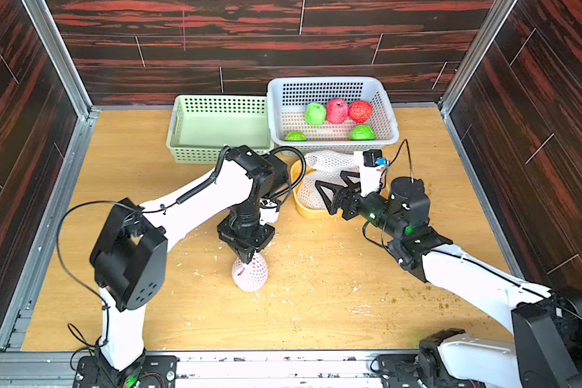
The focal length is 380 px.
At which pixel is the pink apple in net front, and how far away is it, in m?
(337, 110), 1.121 m
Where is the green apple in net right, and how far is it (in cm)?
(316, 114), 112.9 cm
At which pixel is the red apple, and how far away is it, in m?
(359, 112), 1.124 m
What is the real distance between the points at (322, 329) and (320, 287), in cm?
8.8
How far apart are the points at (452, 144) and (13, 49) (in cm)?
121.0
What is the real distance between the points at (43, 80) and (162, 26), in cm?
35.6
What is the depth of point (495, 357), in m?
0.531
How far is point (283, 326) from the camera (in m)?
0.819
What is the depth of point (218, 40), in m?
1.047
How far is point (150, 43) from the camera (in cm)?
106.1
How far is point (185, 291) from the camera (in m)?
0.862
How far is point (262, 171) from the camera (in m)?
0.616
